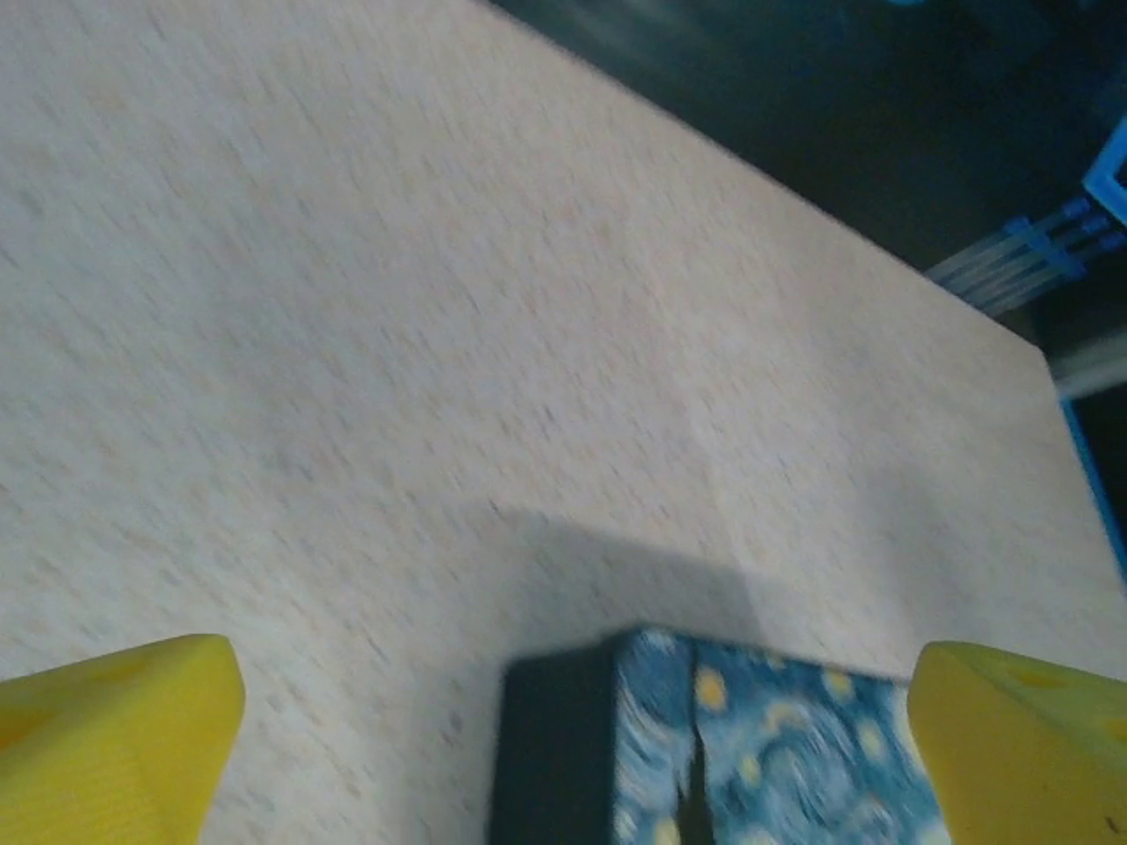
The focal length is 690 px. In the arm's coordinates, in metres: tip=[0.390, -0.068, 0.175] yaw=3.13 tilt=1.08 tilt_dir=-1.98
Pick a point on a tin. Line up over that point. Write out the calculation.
Tin: pixel (758, 740)
Spot straight below the gripper: (262, 727)
Gap right in the picture ≈ 0.142 m
Gap up in the picture ≈ -0.001 m
Picture right, in the arm's axes = (cos(yaw), sin(yaw)) = (cos(3.13), sin(3.13)) = (-1.000, 0.012)
Picture up, in the arm's axes = (-sin(yaw), cos(yaw)) = (-0.012, -1.000)
Move = gap right × picture right + gap up × picture up = 0.142 × (-1.000, 0.012) + (-0.001) × (-0.012, -1.000) = (-0.142, 0.003) m
Target = tip + move = (0.390, -0.068) + (-0.142, 0.003) = (0.248, -0.065) m
Distance to move = √((-0.142)² + 0.003²) = 0.142 m
Lined up to begin with (within 0.02 m)? 0.142 ≥ 0.02, so no
